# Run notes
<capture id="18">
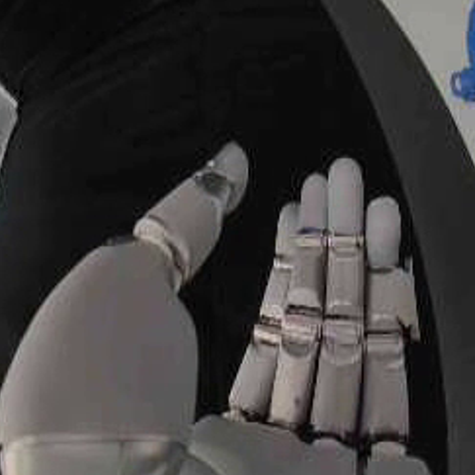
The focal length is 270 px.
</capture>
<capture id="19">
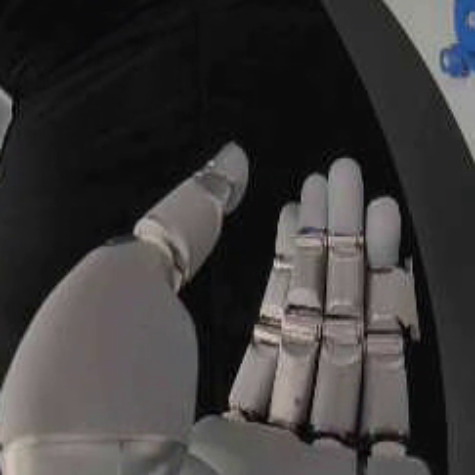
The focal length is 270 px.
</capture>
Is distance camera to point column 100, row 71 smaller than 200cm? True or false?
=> True
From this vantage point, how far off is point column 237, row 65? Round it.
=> 82cm
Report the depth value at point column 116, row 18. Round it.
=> 113cm
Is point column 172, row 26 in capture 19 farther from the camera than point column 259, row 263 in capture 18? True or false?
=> True
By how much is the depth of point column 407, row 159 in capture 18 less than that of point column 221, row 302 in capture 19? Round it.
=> 29cm
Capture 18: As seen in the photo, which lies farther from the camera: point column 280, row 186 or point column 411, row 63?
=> Point column 280, row 186
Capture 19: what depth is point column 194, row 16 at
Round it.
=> 98cm
